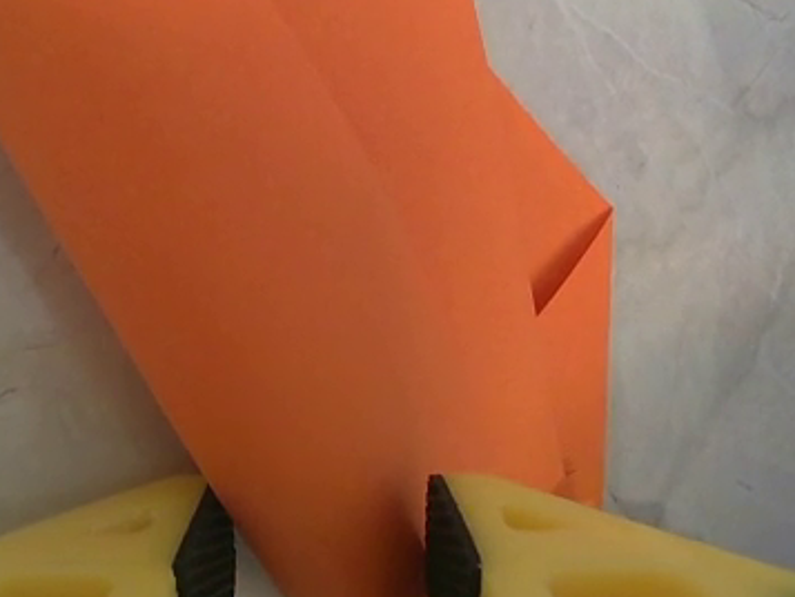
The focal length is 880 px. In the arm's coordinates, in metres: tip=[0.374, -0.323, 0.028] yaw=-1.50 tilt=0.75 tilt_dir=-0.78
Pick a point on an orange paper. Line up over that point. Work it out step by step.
Orange paper: at (266, 165)
Going straight down, the gripper lands at: (326, 518)
Error right in the picture ≈ -0.012 m
Error up in the picture ≈ 0.037 m
Picture right, in the arm's axes = (cos(yaw), sin(yaw)) = (cos(-1.50), sin(-1.50)) = (0.071, -0.997)
Picture up, in the arm's axes = (-sin(yaw), cos(yaw)) = (0.997, 0.071)
Move = error right × picture right + error up × picture up = -0.012 × (0.071, -0.997) + 0.037 × (0.997, 0.071) = (0.036, 0.015) m
New position = tip + move = (0.374, -0.323) + (0.036, 0.015) = (0.410, -0.308) m
Distance to move = √(0.036² + 0.015²) = 0.039 m
Lined up before the move (within 0.02 m)? 0.039 ≥ 0.02, so no
